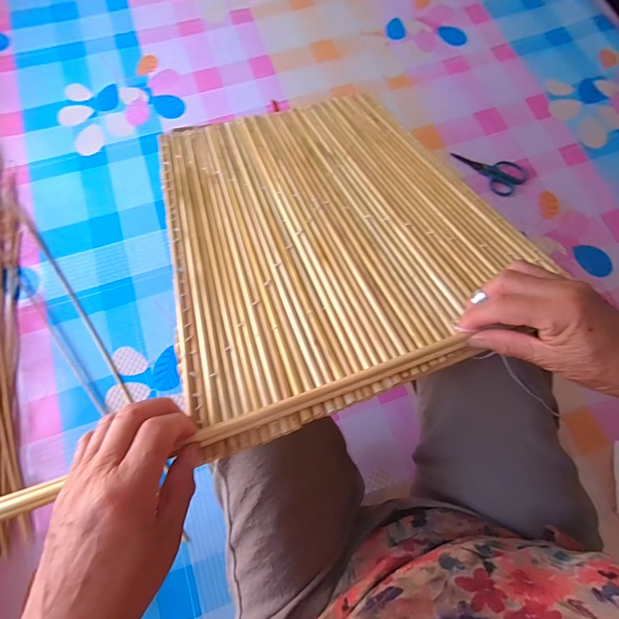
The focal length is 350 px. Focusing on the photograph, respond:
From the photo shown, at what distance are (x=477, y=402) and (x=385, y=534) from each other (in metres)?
0.155

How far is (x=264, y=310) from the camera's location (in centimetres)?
32.0

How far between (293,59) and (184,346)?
916mm

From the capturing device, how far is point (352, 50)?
904mm

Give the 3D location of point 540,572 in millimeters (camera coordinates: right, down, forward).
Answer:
(153, 175, 231)

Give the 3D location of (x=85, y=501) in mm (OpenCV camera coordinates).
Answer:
(-117, 100, 181)

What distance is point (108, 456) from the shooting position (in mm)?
198

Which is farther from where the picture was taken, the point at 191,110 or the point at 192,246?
the point at 191,110

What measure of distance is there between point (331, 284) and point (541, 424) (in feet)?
0.747

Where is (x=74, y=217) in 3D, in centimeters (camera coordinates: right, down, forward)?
(-51.7, -20.3, 76.2)

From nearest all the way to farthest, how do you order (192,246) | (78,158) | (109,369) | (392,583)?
(392,583) < (192,246) < (109,369) < (78,158)

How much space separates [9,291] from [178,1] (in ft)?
2.819

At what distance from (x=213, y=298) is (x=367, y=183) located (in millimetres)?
236

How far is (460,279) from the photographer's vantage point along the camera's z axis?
12.96 inches

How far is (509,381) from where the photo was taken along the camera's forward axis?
306 mm

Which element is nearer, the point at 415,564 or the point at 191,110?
the point at 415,564

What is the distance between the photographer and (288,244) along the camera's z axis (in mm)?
369

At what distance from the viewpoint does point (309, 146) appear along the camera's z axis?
1.567ft

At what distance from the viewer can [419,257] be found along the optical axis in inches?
13.74

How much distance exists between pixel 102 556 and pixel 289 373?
156 mm

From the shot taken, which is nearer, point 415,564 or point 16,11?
point 415,564

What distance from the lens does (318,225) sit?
0.385 metres

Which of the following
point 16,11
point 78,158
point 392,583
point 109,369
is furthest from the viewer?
point 16,11
